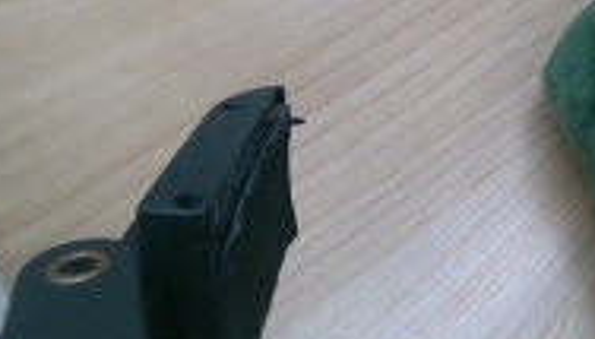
### closer to camera: the spot at pixel 580,194 or the spot at pixel 561,30?
A: the spot at pixel 561,30 B: the spot at pixel 580,194
B

### How much distance separates the camera from the spot at pixel 432,204?
A: 21.0 cm B: 31.5 cm
A

### Please identify which of the spot at pixel 343,242 and the spot at pixel 308,52 is nearest the camera.
A: the spot at pixel 343,242 B: the spot at pixel 308,52
A

### What is the depth value of the spot at pixel 356,179?
A: 44.7 cm B: 21.7 cm C: 31.1 cm D: 15.1 cm
B

### Distance of the spot at pixel 128,137 from the lens?
A: 23.4 cm B: 13.7 cm
A

